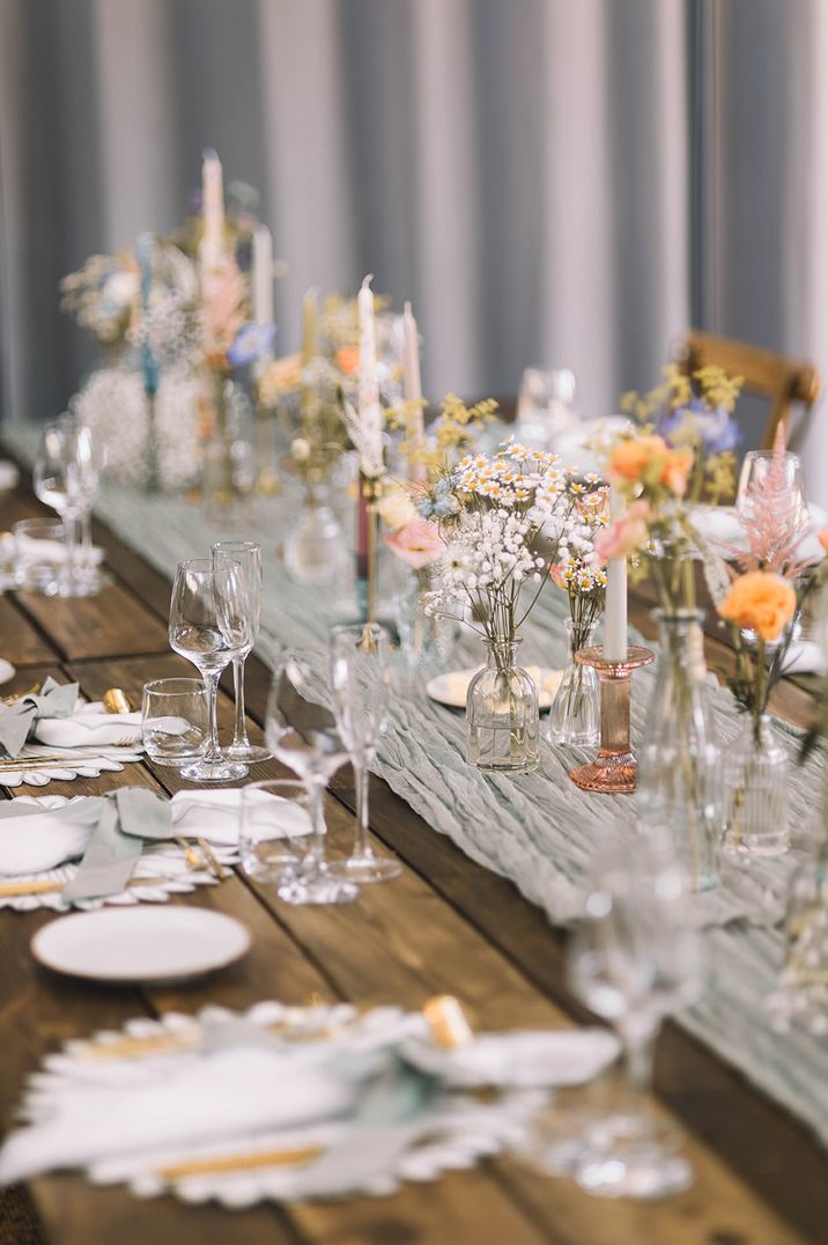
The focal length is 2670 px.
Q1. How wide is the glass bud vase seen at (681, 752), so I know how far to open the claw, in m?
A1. About 0.06 m.

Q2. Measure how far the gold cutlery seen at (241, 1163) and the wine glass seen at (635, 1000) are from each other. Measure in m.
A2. About 0.26 m.

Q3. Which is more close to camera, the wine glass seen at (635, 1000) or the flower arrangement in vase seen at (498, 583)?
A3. The wine glass.

